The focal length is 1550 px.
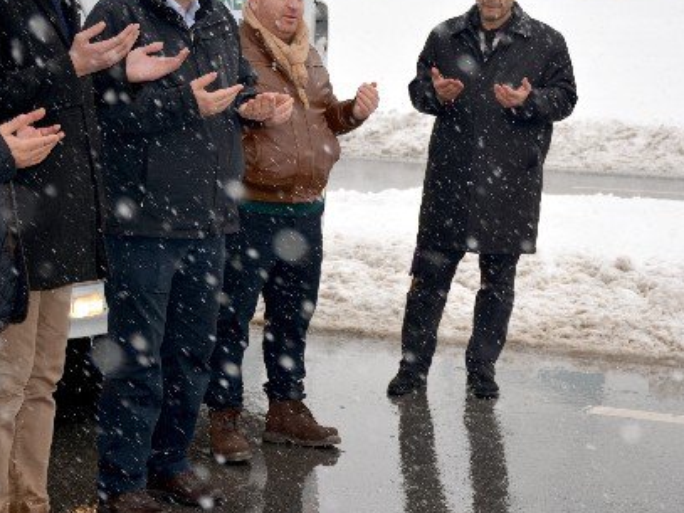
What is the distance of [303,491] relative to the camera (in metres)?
5.49

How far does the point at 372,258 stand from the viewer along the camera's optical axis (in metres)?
9.57

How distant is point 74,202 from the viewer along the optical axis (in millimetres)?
4458

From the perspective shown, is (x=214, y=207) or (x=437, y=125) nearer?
(x=214, y=207)

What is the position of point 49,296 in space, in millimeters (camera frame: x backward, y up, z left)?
(-4526, -118, 854)

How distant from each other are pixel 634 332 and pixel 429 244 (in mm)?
1417

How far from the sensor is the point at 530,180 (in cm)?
703

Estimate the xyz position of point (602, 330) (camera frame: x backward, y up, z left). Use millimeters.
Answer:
(-7986, -380, -1339)

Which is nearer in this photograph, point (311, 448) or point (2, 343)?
point (2, 343)

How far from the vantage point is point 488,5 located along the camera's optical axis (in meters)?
6.90

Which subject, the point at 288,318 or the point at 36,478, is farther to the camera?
the point at 288,318

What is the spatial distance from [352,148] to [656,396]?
1270 centimetres

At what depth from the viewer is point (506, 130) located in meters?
6.95

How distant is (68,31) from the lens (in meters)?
4.54

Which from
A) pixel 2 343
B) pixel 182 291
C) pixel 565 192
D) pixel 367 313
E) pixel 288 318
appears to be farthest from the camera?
pixel 565 192

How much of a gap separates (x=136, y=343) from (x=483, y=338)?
93.4 inches

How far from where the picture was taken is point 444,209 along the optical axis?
7.05 metres

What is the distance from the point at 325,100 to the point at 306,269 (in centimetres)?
67

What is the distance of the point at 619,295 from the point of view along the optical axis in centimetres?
846

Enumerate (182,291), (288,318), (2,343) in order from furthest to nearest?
(288,318) > (182,291) > (2,343)

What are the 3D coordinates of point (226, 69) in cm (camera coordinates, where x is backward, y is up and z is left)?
(-524, 63, 39)

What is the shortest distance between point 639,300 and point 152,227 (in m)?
4.07

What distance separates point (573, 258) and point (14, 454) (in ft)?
16.8
